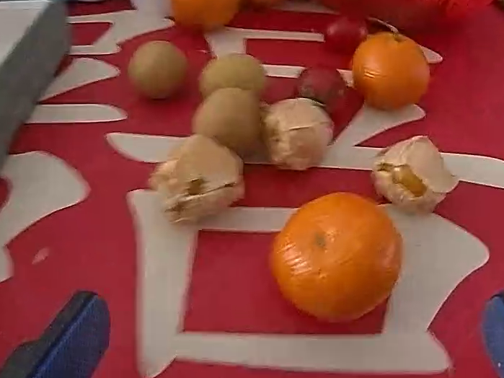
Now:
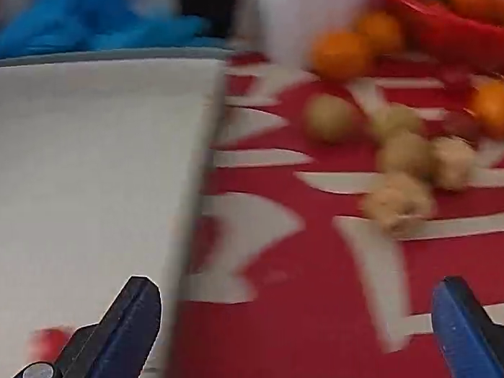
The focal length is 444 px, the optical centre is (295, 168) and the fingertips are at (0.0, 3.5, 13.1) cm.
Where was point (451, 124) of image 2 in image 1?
[306, 83]
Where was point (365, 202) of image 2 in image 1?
[154, 175]
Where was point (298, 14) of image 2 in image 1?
out of view
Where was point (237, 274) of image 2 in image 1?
[5, 247]
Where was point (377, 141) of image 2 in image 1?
[202, 98]
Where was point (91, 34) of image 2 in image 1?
out of view
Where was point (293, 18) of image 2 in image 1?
out of view
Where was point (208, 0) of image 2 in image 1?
out of view
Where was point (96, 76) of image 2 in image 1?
out of view
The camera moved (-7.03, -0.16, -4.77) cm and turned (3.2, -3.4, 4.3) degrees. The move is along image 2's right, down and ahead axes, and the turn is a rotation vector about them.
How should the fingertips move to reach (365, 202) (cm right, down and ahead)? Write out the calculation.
Same point in image 1: (154, 175)
Lens distortion: small
Without the rotation = (154, 175) rotated by (-3.2, 3.4, -4.3) degrees = (184, 209)
Disparity in x = 184 − 365 = -181 px
Pixels from centre = 184 − 295 = -111 px
Depth = (focal length × move right − pixels from centre × move ahead) / disparity = (444 × (-7.03) − (-111) × (-4.77)) / (-181) = (-3121.32 − 529.47) / (-181) = -3650.79 / (-181) = 20.2 cm
Right of the camera = (x − centre x) × depth / focal length = (365 − 295) × 20.2 / 444 = 3.2 cm
Down from the camera = (y − centre y) × depth / focal length = (202 − 168) × 20.2 / 444 = 1.5 cm
From the fingertips = (right, down, depth) − fingertips = (3.2, 1.5, 20.2) − (0.0, 3.5, 13.1) = (3.2, -2.0, 7.1) cm
Would the fingertips close on that exact spot? no
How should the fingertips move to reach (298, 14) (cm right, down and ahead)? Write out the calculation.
Same point in image 1: out of view, so can't triangulate
Depth by eye ≈ 26.3 cm
Right of the camera ≈ 0.2 cm
Down from the camera ≈ -9.5 cm
From the fingertips = (right, down, depth) − fingertips = (0.2, -9.5, 26.3) − (0.0, 3.5, 13.1) = (0.2, -13.0, 13.2) cm
Would the fingertips close on that exact spot? no
